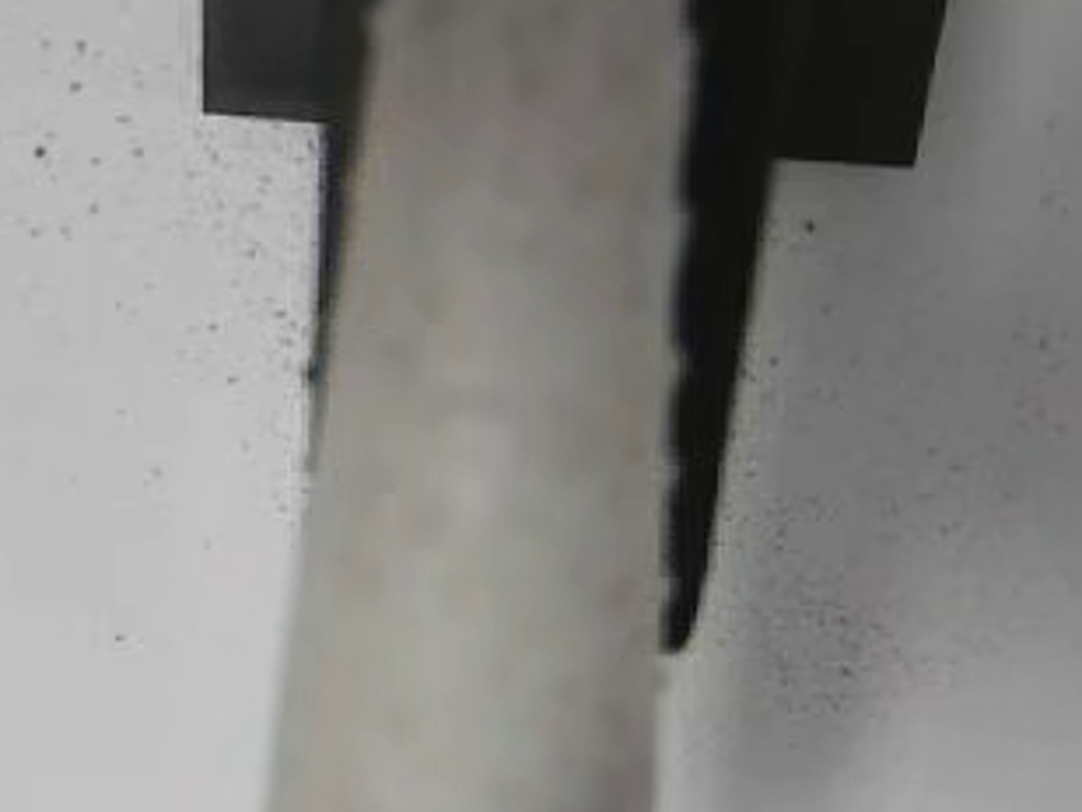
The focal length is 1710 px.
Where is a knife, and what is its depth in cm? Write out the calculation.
Position in the image: (446, 684)
Edge pixels: (286, 700), (651, 739)
Span in the image = √((651 - 286)² + (739 - 700)²) = 367 px
Real span ≈ 1.5 cm
Depth = focal length × real span / span in the image = 1710 × 1.5 / 367 = 7.0 cm
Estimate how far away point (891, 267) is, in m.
0.195
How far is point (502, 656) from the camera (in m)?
0.064
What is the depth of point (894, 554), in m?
0.213
